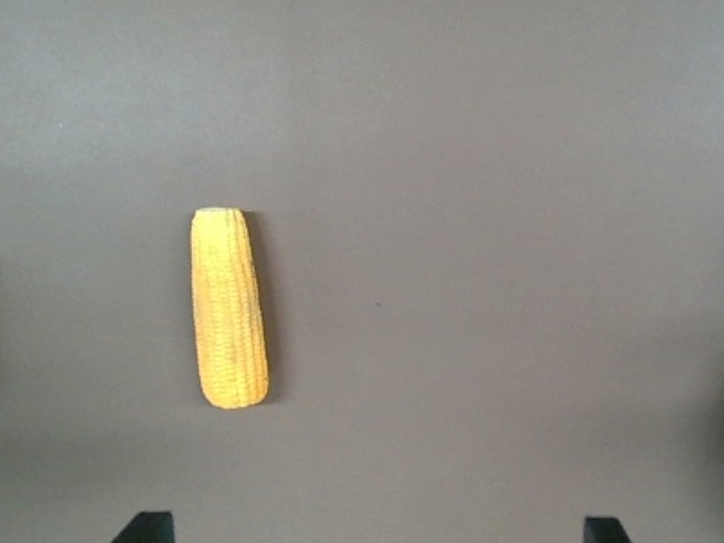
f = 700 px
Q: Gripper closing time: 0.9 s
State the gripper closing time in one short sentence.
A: The gripper closing time is 0.9 s.
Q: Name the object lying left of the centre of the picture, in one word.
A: Corn
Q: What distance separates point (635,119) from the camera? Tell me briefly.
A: The depth is 517 millimetres.
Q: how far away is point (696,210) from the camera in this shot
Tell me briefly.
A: Roughly 520 millimetres.
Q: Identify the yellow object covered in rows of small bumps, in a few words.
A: An ear of corn
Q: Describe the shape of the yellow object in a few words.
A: Long, slightly tapered cylinder
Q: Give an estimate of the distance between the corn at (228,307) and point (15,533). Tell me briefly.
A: Roughly 298 millimetres in a straight line.
